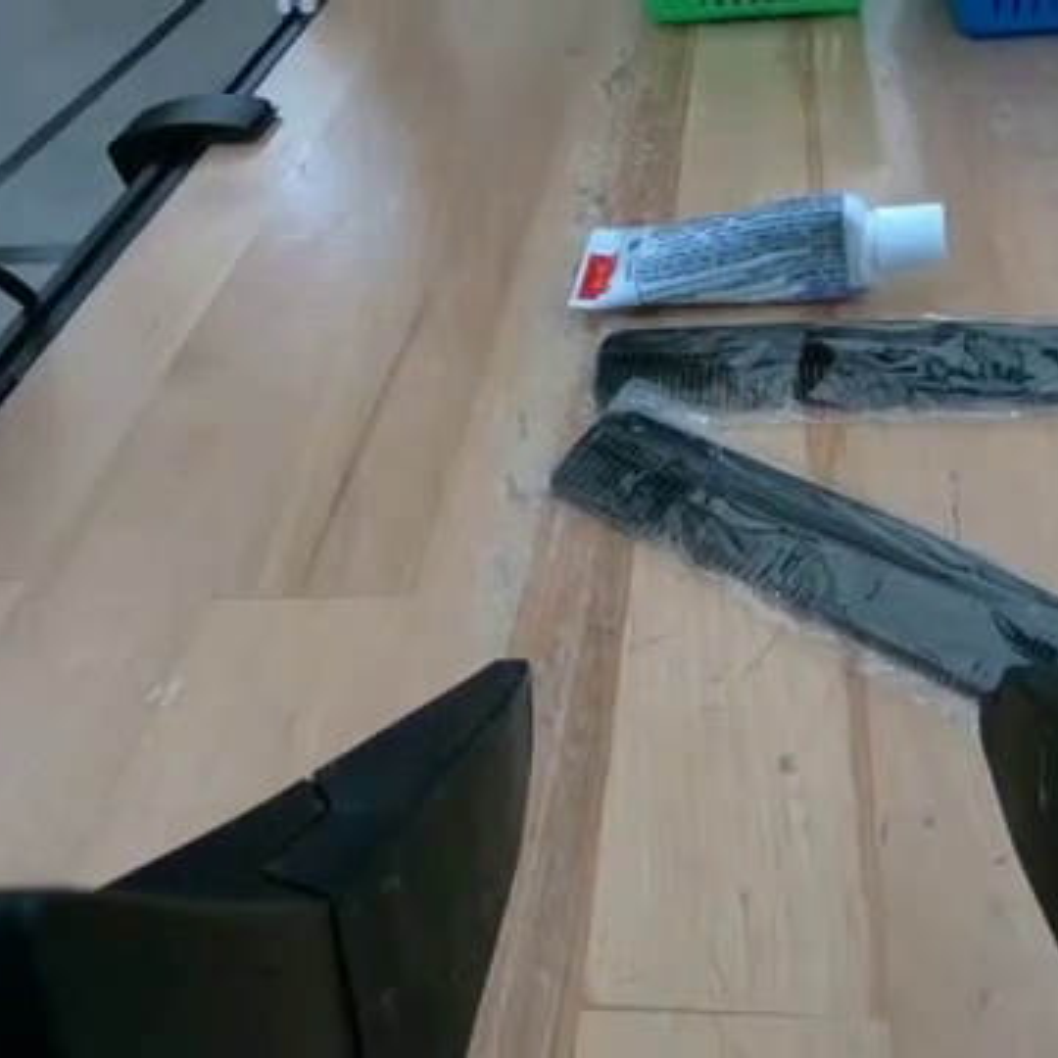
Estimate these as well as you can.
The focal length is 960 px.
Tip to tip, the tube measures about 0.10 metres.
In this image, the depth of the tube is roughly 0.25 metres.
